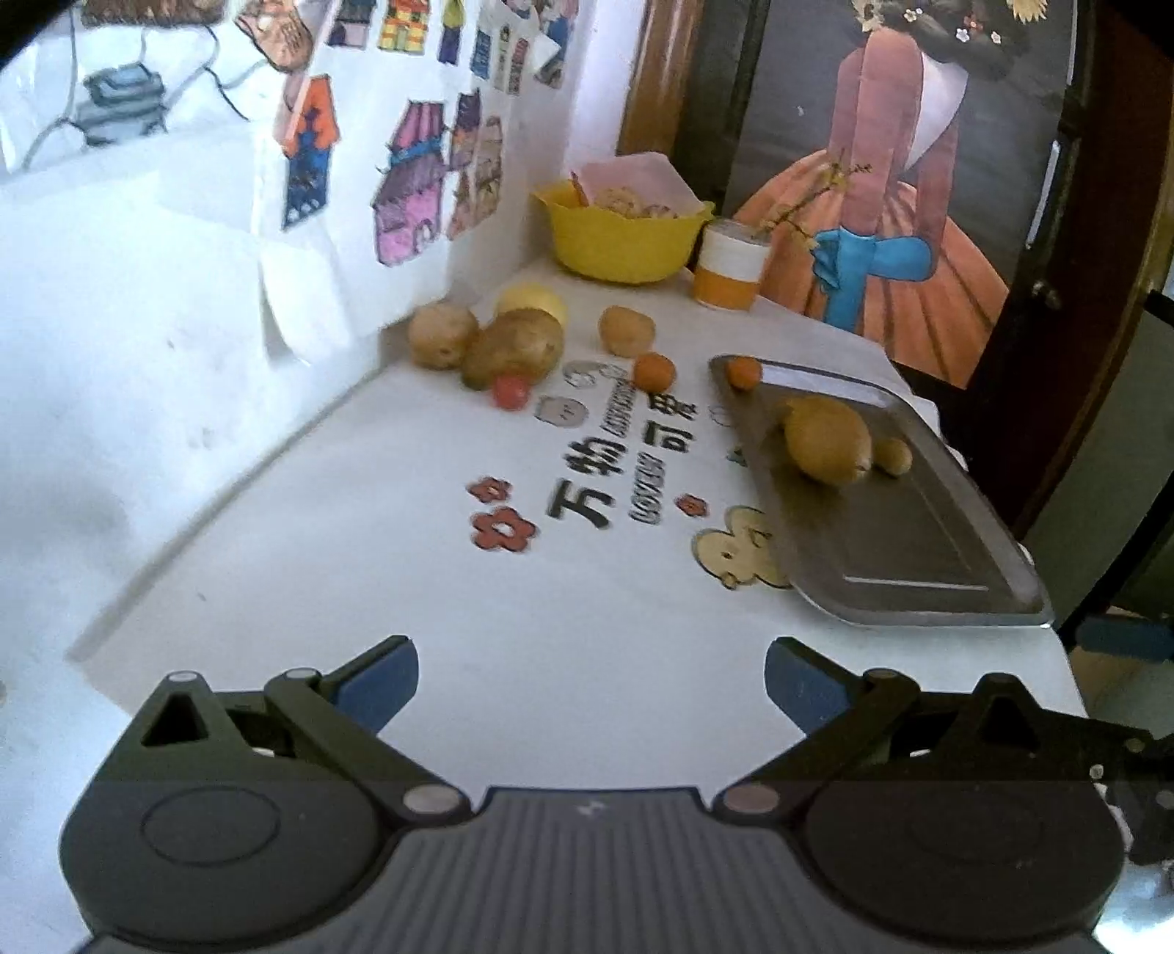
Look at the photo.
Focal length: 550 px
Please tell me whether the large yellow fruit at [527, 293] or the white-and-orange cup is farther from the camera.
[A] the large yellow fruit
[B] the white-and-orange cup
[B]
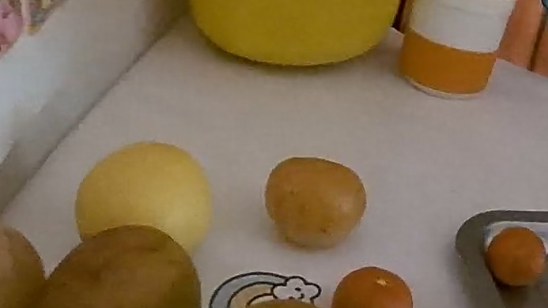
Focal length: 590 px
Please tell me whether the orange-and-white cup or the small brown oval fruit at [316, 200] is farther from the camera.
[A] the orange-and-white cup
[B] the small brown oval fruit
[A]
